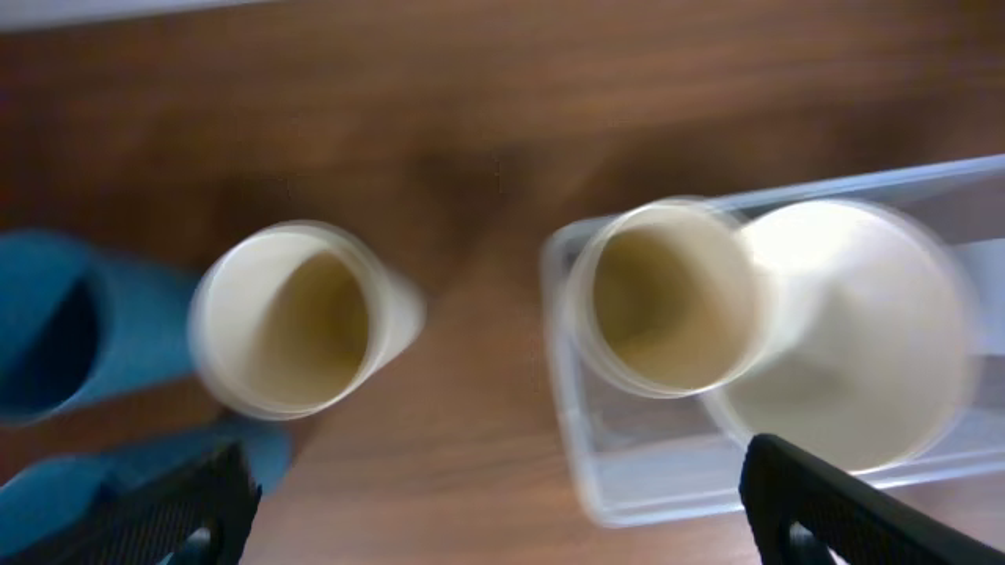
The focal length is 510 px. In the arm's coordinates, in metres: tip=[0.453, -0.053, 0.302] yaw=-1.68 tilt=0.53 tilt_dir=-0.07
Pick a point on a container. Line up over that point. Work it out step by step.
Container: pixel (654, 460)
Going straight down, the gripper lands at: (510, 354)
Gap right in the image ~ 0.114 m
Gap up in the image ~ -0.081 m
Image right, in the arm's axes = (cos(yaw), sin(yaw)) = (cos(-1.68), sin(-1.68)) = (-0.109, -0.994)
Image up, in the arm's axes = (-sin(yaw), cos(yaw)) = (0.994, -0.109)
Move = gap right * image right + gap up * image up = 0.114 * (-0.109, -0.994) + (-0.081) * (0.994, -0.109) = (-0.093, -0.104) m
Target = tip + move = (0.453, -0.053) + (-0.093, -0.104) = (0.360, -0.157) m
Distance to move = sqrt((-0.093)**2 + (-0.104)**2) = 0.140 m
Lined up before the move (within 0.02 m)? 0.140 >= 0.02, so no
